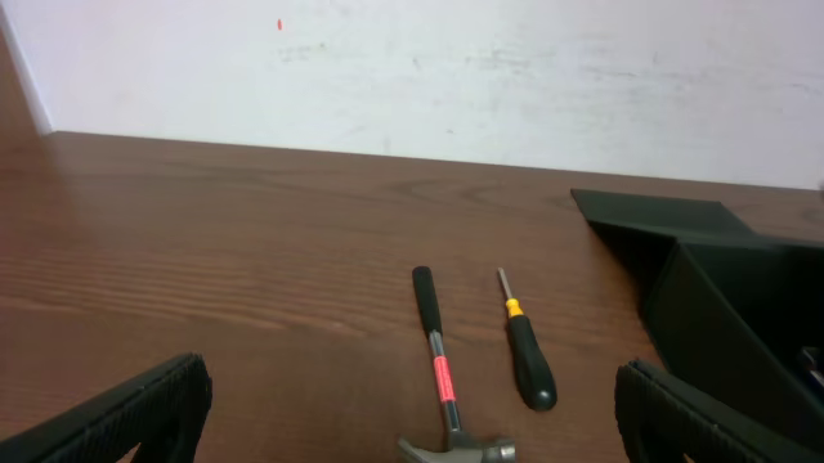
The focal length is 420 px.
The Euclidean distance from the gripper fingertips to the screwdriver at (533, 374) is 0.21m.
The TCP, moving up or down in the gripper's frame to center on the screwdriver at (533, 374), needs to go 0.14m down.
